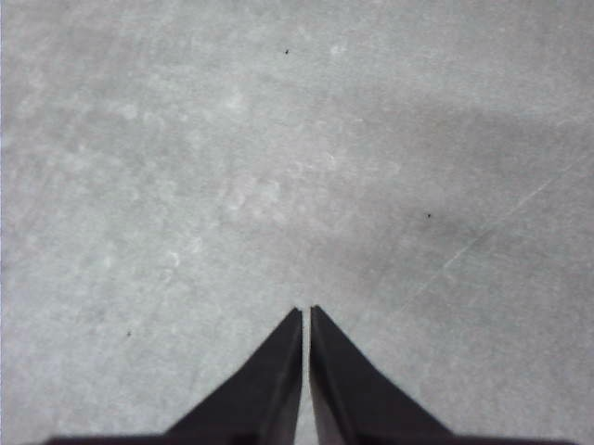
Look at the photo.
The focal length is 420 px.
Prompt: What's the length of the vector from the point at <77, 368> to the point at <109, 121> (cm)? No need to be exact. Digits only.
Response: 19

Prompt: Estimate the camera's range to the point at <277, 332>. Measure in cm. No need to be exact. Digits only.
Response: 11

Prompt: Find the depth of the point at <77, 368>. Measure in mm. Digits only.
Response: 288

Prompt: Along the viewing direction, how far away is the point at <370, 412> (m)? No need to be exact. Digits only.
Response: 0.07

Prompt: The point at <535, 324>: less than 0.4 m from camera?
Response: yes

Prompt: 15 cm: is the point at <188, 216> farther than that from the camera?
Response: yes

